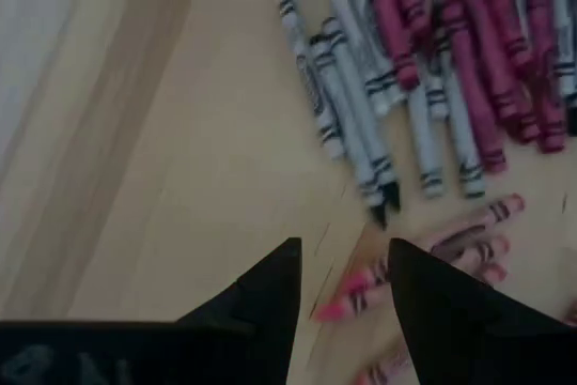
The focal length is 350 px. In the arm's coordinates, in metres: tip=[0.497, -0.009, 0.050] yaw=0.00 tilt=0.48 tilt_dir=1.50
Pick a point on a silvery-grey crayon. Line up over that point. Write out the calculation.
Silvery-grey crayon: pixel (329, 129)
Spot straight below the gripper: (335, 251)
Offset right in the picture ~ -0.003 m
Offset up in the picture ~ 0.053 m
Picture right, in the arm's axes = (cos(yaw), sin(yaw)) = (cos(0.00), sin(0.00)) = (1.000, 0.000)
Picture up, in the arm's axes = (-sin(yaw), cos(yaw)) = (0.000, 1.000)
Move = offset right * picture right + offset up * picture up = -0.003 * (1.000, 0.000) + 0.053 * (0.000, 1.000) = (-0.003, 0.053) m
New position = tip + move = (0.497, -0.009) + (-0.003, 0.053) = (0.494, 0.044) m
Distance to move = sqrt((-0.003)**2 + 0.053**2) = 0.053 m
Lined up before moving (within 0.02 m)? 0.053 >= 0.02, so no
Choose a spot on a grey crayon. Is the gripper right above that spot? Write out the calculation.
Grey crayon: pixel (325, 60)
Spot straight below the gripper: (335, 251)
Offset right in the picture ~ -0.005 m
Offset up in the picture ~ 0.084 m
Picture right, in the arm's axes = (cos(yaw), sin(yaw)) = (cos(0.00), sin(0.00)) = (1.000, 0.000)
Picture up, in the arm's axes = (-sin(yaw), cos(yaw)) = (0.000, 1.000)
Move = offset right * picture right + offset up * picture up = -0.005 * (1.000, 0.000) + 0.084 * (0.000, 1.000) = (-0.005, 0.084) m
New position = tip + move = (0.497, -0.009) + (-0.005, 0.084) = (0.492, 0.075) m
Distance to move = sqrt((-0.005)**2 + 0.084**2) = 0.084 m
Lined up (within 0.02 m)? 0.084 >= 0.02, so no
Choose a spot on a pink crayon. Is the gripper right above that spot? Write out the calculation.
Pink crayon: pixel (391, 27)
Spot straight below the gripper: (335, 251)
Offset right in the picture ~ 0.024 m
Offset up in the picture ~ 0.098 m
Picture right, in the arm's axes = (cos(yaw), sin(yaw)) = (cos(0.00), sin(0.00)) = (1.000, 0.000)
Picture up, in the arm's axes = (-sin(yaw), cos(yaw)) = (0.000, 1.000)
Move = offset right * picture right + offset up * picture up = 0.024 * (1.000, 0.000) + 0.098 * (0.000, 1.000) = (0.024, 0.098) m
New position = tip + move = (0.497, -0.009) + (0.024, 0.098) = (0.521, 0.089) m
Distance to move = sqrt(0.024**2 + 0.098**2) = 0.101 m
Lined up (within 0.02 m)? 0.101 >= 0.02, so no
